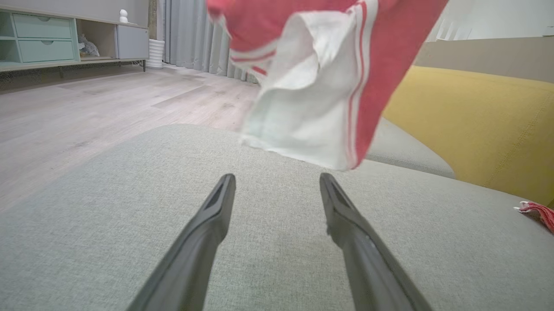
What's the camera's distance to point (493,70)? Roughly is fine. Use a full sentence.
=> In camera coordinates, point (493,70) has a depth of 99 cm.
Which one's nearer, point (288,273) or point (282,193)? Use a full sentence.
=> Checking point (288,273) against point (282,193), the one with less depth is point (288,273).
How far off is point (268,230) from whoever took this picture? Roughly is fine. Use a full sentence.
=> The depth at point (268,230) is 22 cm.
